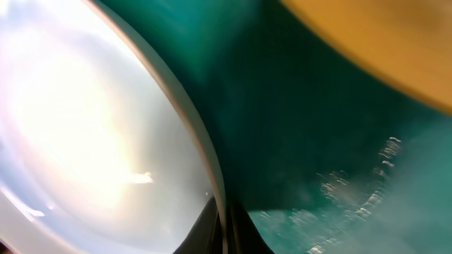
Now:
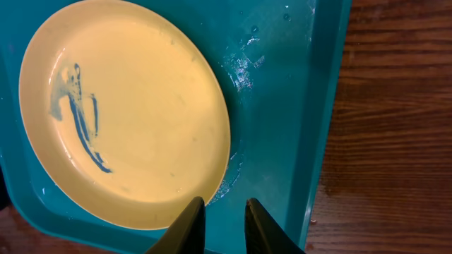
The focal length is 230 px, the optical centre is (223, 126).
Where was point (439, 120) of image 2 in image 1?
out of view
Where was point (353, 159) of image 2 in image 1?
out of view
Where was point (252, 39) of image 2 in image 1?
out of view
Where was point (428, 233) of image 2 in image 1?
out of view
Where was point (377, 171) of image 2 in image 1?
out of view
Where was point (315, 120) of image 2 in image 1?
out of view
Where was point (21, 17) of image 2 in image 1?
out of view
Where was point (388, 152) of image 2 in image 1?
out of view
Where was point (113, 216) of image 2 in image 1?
out of view
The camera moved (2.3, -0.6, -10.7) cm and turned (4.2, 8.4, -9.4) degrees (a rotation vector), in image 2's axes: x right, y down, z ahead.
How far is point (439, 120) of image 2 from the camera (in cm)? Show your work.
Same point in image 1: out of view, so can't triangulate
Depth ≈ 14.7 cm
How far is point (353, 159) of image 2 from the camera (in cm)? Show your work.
Same point in image 1: out of view, so can't triangulate
Depth ≈ 16.6 cm
